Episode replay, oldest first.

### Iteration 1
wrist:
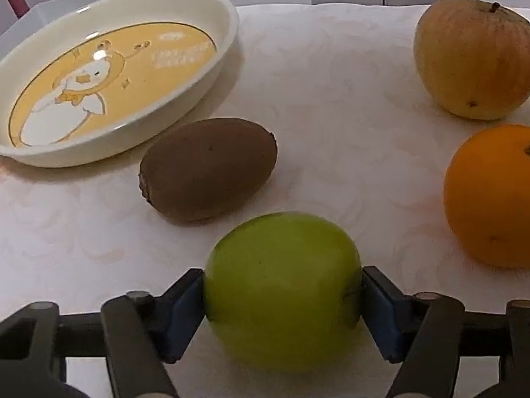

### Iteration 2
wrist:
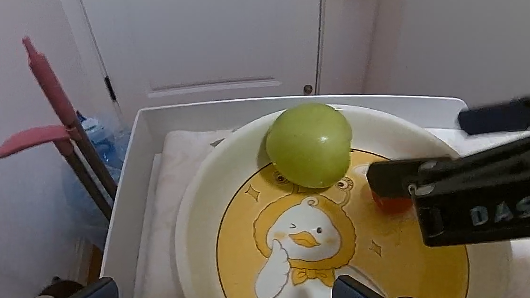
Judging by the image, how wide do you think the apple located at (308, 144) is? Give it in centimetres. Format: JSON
{"value_cm": 5.4}

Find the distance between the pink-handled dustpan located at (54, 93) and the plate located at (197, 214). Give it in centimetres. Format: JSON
{"value_cm": 25.2}

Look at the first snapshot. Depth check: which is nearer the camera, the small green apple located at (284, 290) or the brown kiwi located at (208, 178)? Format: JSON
{"value": "small green apple"}

